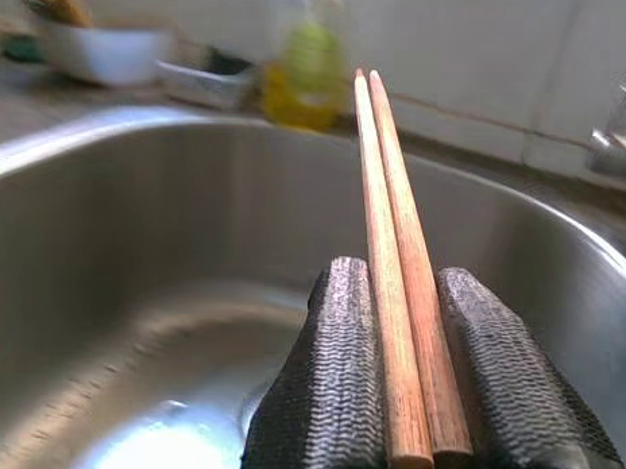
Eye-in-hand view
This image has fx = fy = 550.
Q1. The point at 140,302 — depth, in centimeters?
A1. 50.3 centimeters

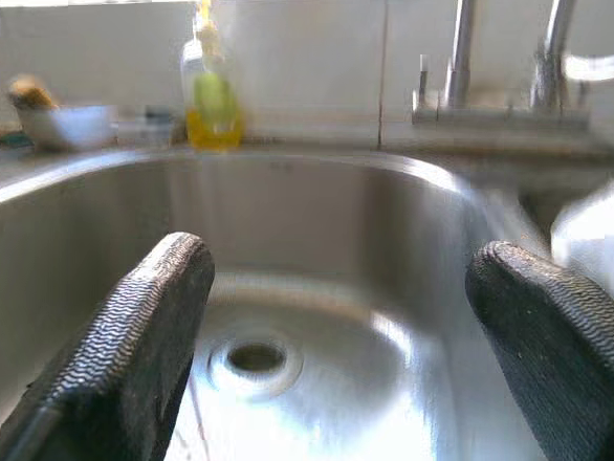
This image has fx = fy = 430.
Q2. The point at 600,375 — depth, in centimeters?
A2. 6.1 centimeters

